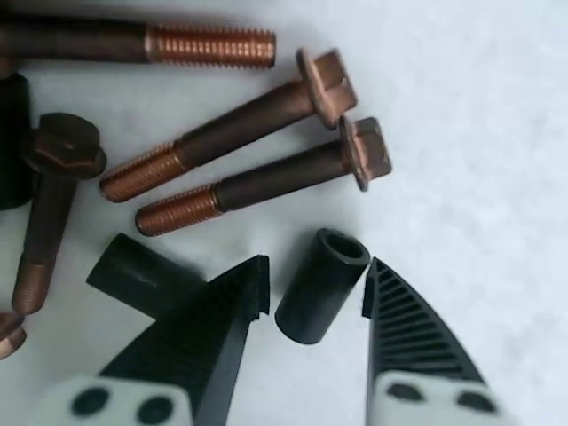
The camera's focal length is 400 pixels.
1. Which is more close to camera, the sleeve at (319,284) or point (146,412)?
point (146,412)
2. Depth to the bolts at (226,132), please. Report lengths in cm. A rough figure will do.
10 centimeters
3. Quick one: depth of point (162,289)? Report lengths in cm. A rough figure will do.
12 centimeters
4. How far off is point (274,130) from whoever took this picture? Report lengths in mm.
97 millimeters
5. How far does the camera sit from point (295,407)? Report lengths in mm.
164 millimeters
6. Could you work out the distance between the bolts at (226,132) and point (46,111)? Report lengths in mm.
51 millimeters
